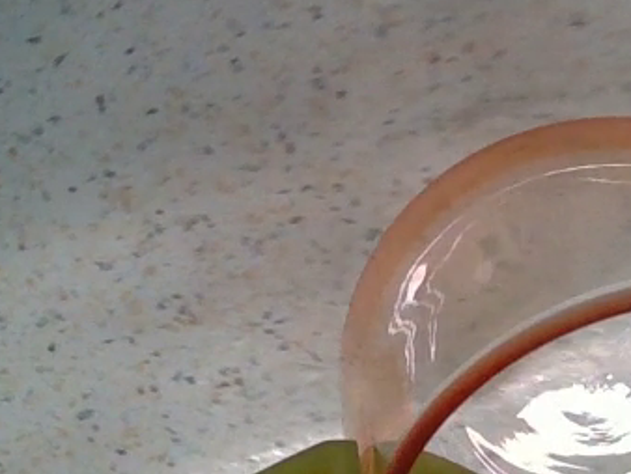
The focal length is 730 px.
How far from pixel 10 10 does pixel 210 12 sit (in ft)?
0.160

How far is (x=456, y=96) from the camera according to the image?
0.188 metres

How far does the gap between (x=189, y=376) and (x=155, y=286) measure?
26mm

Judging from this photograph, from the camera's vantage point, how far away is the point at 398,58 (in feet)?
0.612

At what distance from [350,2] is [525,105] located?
5.3 centimetres

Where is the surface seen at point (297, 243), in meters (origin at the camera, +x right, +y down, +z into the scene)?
(-0.004, 0.002, 0.193)

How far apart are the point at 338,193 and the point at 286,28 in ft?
0.145

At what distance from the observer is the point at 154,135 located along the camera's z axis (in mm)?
188

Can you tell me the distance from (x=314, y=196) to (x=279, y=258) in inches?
0.74

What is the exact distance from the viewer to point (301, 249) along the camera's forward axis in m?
0.194

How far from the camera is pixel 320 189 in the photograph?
0.191m

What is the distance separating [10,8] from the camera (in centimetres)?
18.2

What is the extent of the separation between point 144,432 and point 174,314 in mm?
34

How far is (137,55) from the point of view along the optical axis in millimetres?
185

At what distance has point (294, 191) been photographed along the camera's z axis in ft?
0.627

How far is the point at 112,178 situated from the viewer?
189mm

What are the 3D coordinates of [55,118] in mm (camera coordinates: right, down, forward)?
(-65, -30, 187)

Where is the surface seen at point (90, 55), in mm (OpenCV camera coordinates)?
(-56, -46, 184)
